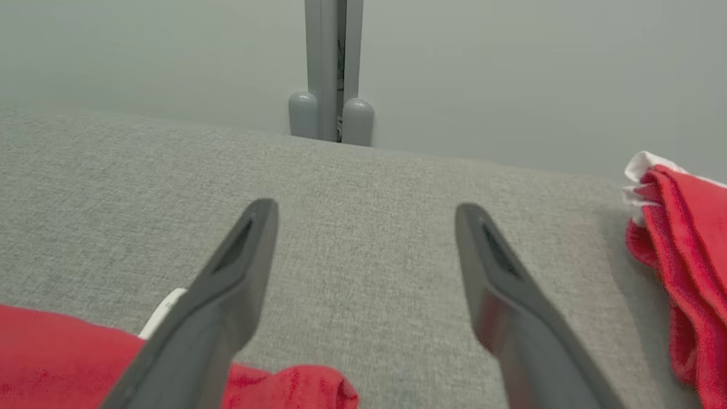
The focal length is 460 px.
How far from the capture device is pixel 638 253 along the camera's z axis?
209 millimetres

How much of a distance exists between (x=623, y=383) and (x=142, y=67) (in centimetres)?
62.3

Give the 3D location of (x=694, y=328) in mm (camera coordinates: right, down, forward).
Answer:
(125, 47, 167)

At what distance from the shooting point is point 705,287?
0.16 m

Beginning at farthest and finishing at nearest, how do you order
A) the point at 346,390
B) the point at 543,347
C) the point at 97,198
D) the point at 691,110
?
the point at 691,110 > the point at 97,198 > the point at 346,390 > the point at 543,347

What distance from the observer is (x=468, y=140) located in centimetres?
58.3

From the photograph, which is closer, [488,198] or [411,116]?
[488,198]

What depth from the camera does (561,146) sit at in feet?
1.85

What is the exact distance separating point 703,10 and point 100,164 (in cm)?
55.1

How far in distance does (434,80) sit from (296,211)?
1.178 ft

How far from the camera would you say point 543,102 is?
52.9cm

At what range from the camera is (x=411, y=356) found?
0.565 feet

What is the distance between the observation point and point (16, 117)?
0.996ft

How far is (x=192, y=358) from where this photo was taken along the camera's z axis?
69 mm

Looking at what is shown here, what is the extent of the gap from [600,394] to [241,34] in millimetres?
555

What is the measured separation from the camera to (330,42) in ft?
1.75

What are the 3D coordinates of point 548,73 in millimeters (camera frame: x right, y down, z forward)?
(211, -151, 505)

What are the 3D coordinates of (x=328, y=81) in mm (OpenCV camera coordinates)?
(-43, -156, 564)

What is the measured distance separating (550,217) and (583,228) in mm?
18

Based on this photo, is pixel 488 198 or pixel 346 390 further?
pixel 488 198

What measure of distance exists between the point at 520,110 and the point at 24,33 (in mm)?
650

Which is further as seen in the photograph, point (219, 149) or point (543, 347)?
point (219, 149)

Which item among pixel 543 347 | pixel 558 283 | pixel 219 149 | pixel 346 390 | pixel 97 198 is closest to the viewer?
pixel 543 347
